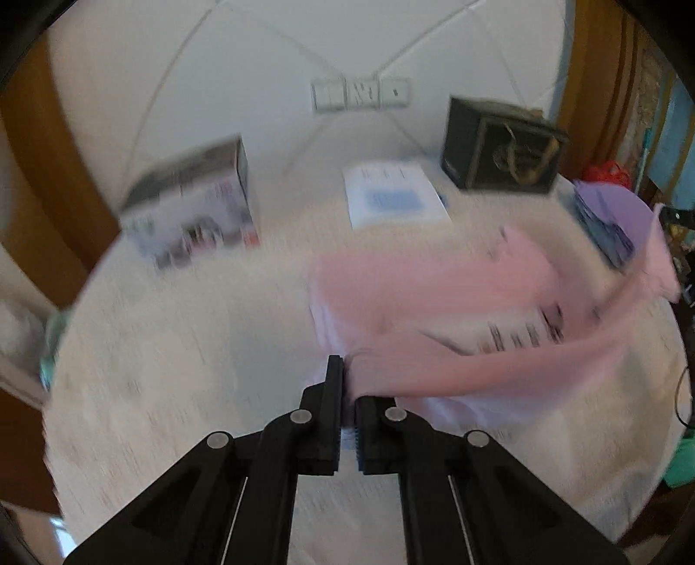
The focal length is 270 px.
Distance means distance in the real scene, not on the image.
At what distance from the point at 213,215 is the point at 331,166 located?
1.027 ft

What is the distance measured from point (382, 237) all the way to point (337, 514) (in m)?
0.38

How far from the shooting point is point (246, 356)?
0.31 meters

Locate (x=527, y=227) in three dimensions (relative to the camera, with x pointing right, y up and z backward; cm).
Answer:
(34.4, 12.5, -42.2)

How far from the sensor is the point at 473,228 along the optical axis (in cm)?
42.2

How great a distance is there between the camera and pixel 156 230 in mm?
324

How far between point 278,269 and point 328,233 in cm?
10.2

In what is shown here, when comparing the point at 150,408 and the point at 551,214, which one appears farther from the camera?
the point at 551,214

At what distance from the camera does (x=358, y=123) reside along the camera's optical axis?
1.776 ft

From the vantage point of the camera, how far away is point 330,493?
221mm

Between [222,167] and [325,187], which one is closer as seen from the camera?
[222,167]

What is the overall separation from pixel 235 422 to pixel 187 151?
55.3 centimetres

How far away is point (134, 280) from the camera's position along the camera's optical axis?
0.40 metres

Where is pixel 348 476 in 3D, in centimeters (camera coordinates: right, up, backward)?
(-0.1, -18.9, -23.1)

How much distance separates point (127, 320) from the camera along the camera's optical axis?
0.34 metres

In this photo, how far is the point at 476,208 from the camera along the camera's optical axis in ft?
1.48

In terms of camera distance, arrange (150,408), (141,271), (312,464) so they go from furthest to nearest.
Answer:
(141,271)
(150,408)
(312,464)
